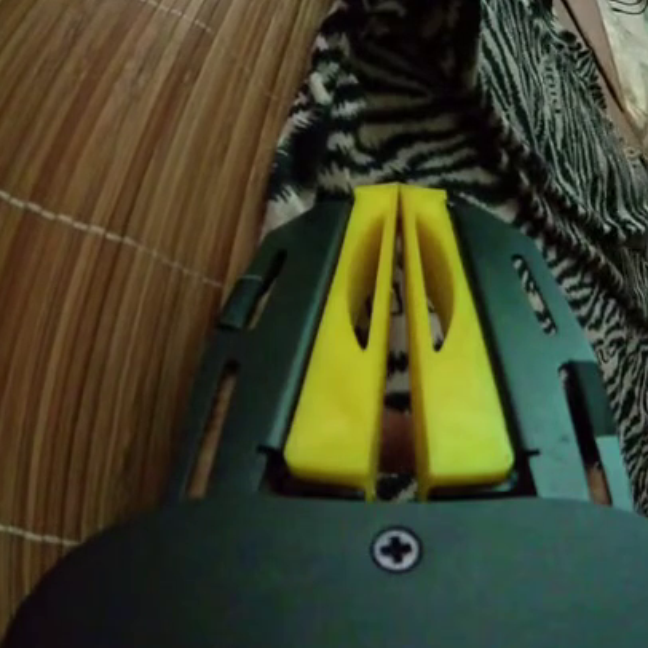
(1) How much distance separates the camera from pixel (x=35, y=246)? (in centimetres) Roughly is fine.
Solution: approx. 13 centimetres
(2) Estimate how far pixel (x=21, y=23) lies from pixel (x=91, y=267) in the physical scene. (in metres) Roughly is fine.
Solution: approx. 0.09 metres
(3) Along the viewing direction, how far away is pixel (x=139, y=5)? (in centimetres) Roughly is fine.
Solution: approx. 15 centimetres
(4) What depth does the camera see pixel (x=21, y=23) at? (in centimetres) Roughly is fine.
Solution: approx. 12 centimetres
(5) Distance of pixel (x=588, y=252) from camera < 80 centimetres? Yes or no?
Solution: yes
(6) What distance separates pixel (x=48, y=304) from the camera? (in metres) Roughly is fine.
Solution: approx. 0.13 metres
